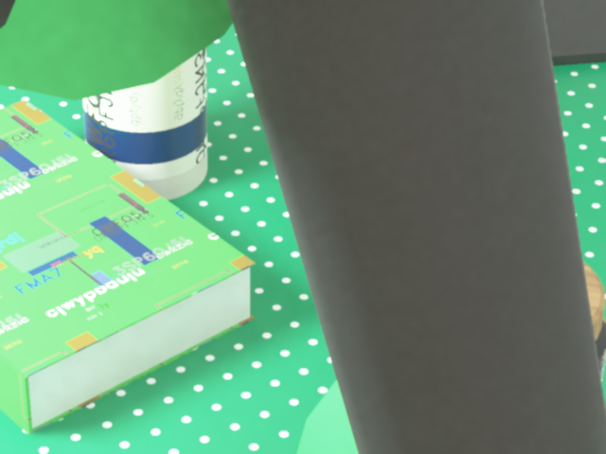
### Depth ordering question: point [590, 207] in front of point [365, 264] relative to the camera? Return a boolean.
false

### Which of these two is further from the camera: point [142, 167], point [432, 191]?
Point [142, 167] is deeper.

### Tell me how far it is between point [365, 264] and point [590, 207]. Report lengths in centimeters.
It's about 55.1cm.

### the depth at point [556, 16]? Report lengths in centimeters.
The depth is 120.8cm.

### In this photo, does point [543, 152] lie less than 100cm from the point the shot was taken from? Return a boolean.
true

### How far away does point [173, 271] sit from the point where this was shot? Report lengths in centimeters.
Roughly 93.3cm.

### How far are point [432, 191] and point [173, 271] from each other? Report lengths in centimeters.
Best guess: 44.9cm.

